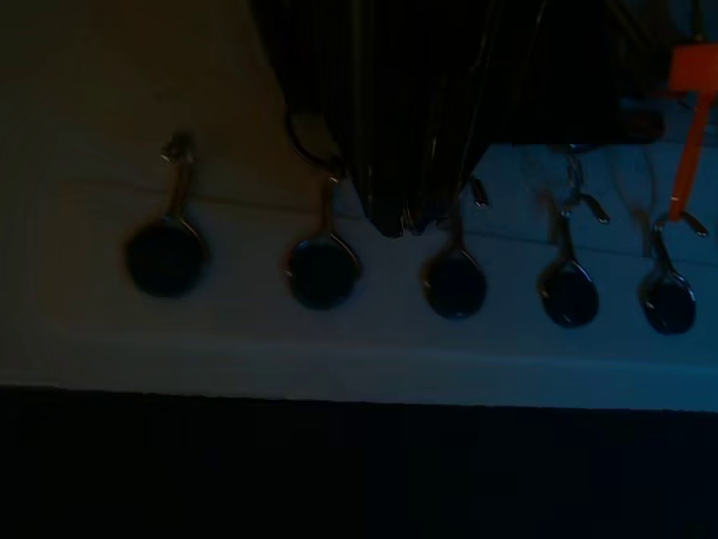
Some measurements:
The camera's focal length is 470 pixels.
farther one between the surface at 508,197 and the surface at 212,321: The surface at 508,197
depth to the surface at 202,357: 13.1 centimeters
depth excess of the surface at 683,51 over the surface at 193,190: 2.5 centimeters
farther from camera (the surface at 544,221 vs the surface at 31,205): The surface at 544,221
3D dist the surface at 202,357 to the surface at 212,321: 1.1 centimeters
